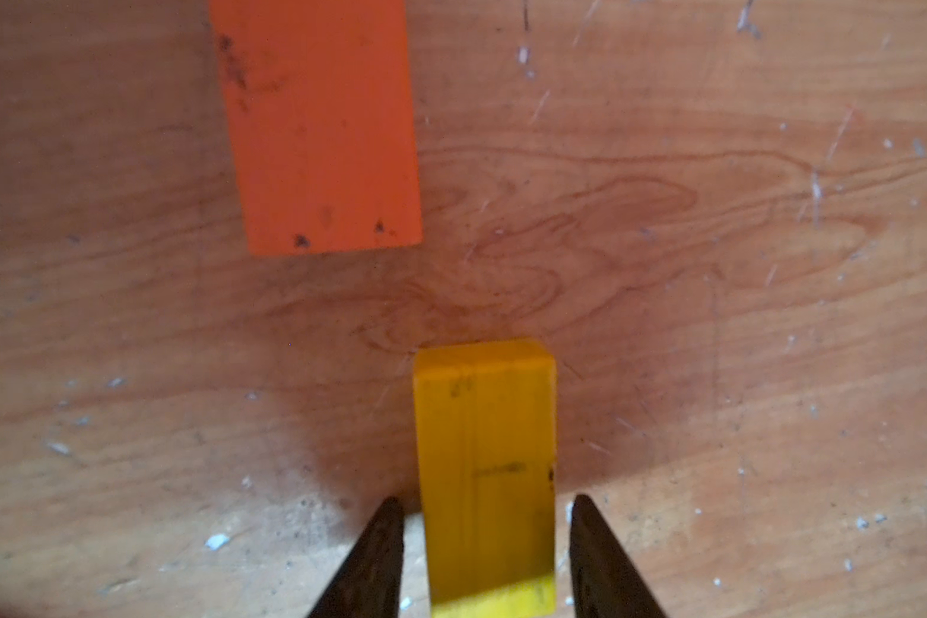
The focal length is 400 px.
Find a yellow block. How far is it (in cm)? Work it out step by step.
Location: (476, 566)
Edge pixels: (421, 492), (552, 483)
Span in the image = sqrt((552 - 421)^2 + (492 - 483)^2) = 131 px
Physical span: about 2.7 cm
Distance = focal length * physical span / span in the image = 400 * 2.7 / 131 = 8.2 cm
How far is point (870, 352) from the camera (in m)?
0.112
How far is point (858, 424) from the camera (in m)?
0.116
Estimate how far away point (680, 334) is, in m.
0.100
